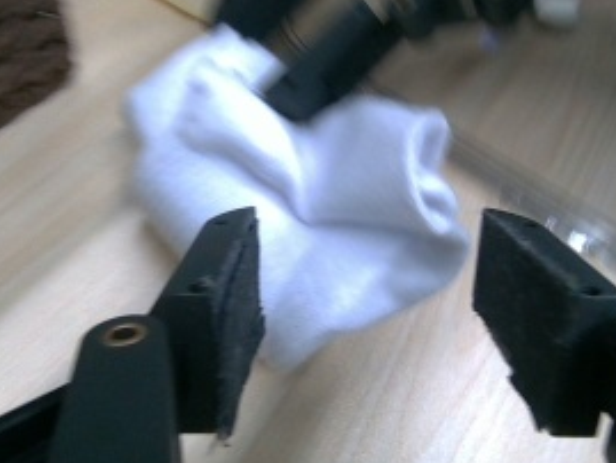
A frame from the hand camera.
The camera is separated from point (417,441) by 14.1 centimeters.
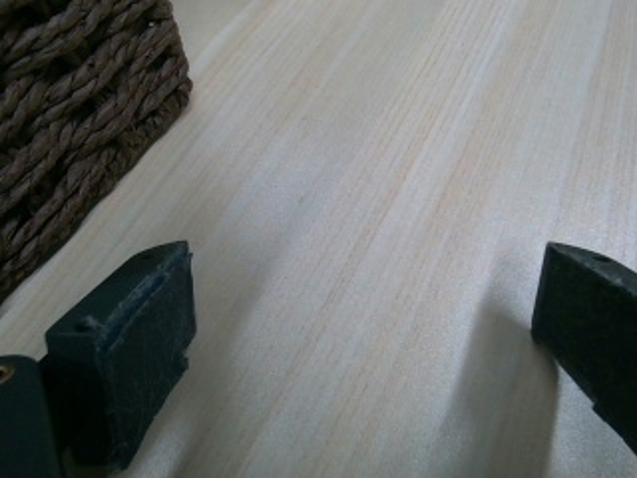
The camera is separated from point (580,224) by 11.6 centimeters.
